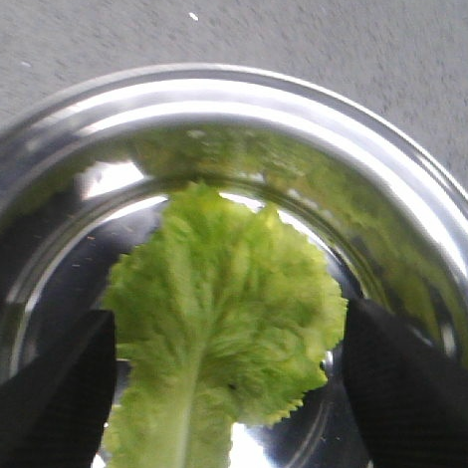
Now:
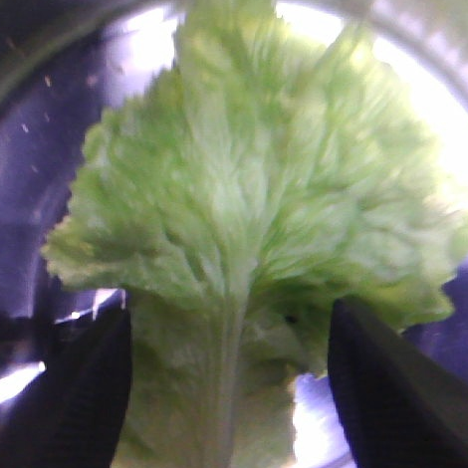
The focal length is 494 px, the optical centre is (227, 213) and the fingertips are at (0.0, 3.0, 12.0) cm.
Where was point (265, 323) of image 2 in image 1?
[211, 384]
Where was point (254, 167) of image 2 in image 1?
[205, 288]
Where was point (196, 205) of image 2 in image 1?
[172, 310]
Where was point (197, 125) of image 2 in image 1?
[173, 264]
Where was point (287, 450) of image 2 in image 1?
out of view
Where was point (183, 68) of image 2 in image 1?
[165, 232]
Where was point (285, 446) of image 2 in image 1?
[222, 467]
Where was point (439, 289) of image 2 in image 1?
[317, 365]
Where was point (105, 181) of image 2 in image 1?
[120, 296]
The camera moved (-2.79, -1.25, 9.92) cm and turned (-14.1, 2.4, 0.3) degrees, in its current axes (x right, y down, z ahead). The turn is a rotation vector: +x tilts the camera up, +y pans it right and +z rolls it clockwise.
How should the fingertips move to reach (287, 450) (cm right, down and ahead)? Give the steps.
Match in image 1: out of view, so can't triangulate
Depth by eye: about 13.2 cm
Right of the camera = (x - centre x) * depth / focal length = (287 - 227) * 13.2 / 494 = 1.6 cm
Down from the camera = (y - centre y) * depth / focal length = (450 - 213) * 13.2 / 494 = 6.3 cm
Offset = (right, down, depth) - fingertips = (1.6, 6.3, 13.2) - (0.0, 3.0, 12.0) = (1.6, 3.3, 1.2) cm
If I closed now, would that point be between the fingertips? no
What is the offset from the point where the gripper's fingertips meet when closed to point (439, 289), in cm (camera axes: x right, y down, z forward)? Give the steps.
Match in image 1: (317, 365)
Lens distortion: small
Corrected for the turn = (317, 365) rotated by (14.1, -2.4, -0.3) degrees = (293, 238)
Parallax in x = 293 - 439 = -146 px
Pixels from centre = 293 - 227 = 66 px
Depth = (focal length * move right - pixels from centre * move ahead) / parallax = (494 * (-2.79) - 66 * 9.92) / (-146) = (-1378.26 - 654.72) / (-146) = -2032.98 / (-146) = 13.9 cm
Right of the camera = (x - centre x) * depth / focal length = (439 - 227) * 13.9 / 494 = 6.0 cm
Down from the camera = (y - centre y) * depth / focal length = (289 - 213) * 13.9 / 494 = 2.1 cm
Offset = (right, down, depth) - fingertips = (6.0, 2.1, 13.9) - (0.0, 3.0, 12.0) = (6.0, -0.9, 1.9) cm
If I closed now, would that point be between the fingertips? no
